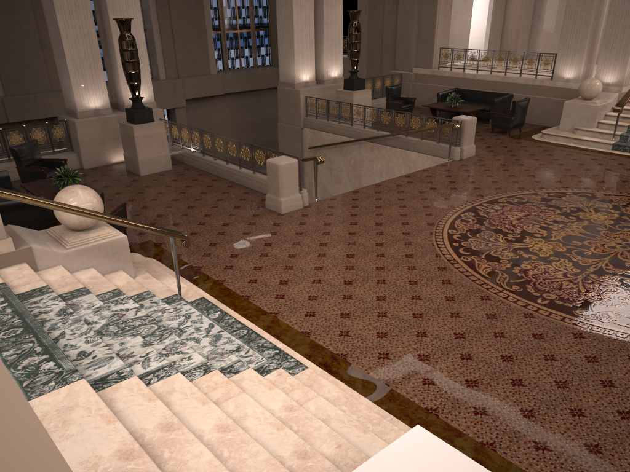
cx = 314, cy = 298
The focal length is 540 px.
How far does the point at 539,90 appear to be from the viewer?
14.2 meters

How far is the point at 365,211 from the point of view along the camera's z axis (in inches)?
346

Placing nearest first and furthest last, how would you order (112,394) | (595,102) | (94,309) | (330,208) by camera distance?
(112,394)
(94,309)
(330,208)
(595,102)

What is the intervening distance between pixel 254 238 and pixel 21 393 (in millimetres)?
4908

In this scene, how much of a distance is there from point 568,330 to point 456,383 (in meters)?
1.59

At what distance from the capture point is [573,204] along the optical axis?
893cm

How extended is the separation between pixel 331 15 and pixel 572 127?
682 centimetres

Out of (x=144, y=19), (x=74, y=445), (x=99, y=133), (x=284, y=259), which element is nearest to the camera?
(x=74, y=445)

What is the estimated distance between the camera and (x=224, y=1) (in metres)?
19.9

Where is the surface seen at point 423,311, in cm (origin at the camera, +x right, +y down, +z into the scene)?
(119, 15, 593)

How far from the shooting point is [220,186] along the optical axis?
10.1 meters

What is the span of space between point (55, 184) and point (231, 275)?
162 inches

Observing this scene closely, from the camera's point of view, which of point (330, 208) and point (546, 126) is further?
point (546, 126)

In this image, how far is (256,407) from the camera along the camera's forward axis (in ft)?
12.1

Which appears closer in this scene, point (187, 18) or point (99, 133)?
point (99, 133)

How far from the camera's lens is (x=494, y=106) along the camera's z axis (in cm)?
1431

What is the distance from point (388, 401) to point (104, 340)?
2369mm

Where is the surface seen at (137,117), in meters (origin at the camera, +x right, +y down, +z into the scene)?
(-3.44, -3.51, 10.50)

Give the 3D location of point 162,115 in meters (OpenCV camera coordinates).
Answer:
(-3.39, -4.07, 12.03)

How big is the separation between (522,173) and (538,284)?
15.9ft

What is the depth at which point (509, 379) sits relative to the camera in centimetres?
486

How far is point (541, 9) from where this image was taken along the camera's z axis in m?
19.0

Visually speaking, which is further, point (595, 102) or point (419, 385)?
point (595, 102)
